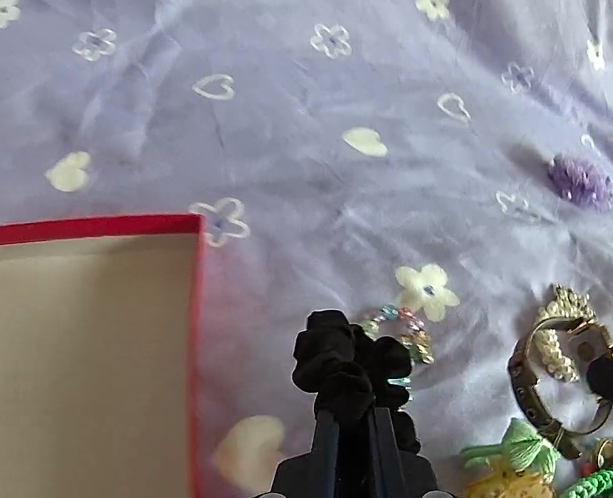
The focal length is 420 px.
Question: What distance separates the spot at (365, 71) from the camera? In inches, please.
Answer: Its depth is about 16.4in.

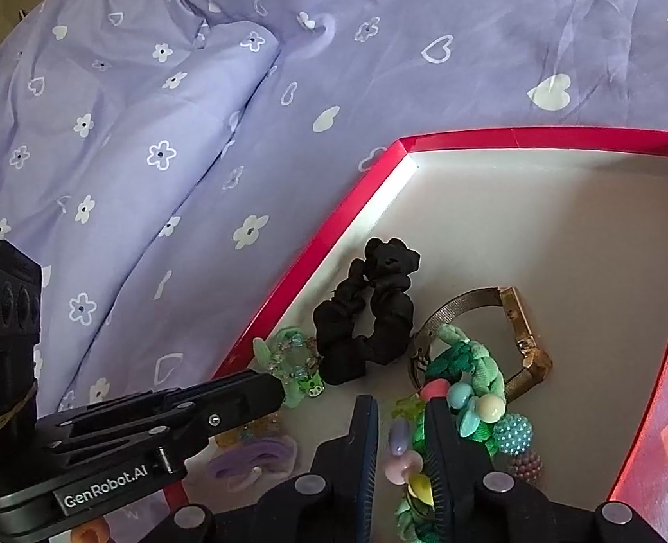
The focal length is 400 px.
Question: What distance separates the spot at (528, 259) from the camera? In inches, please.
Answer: Its depth is about 6.9in.

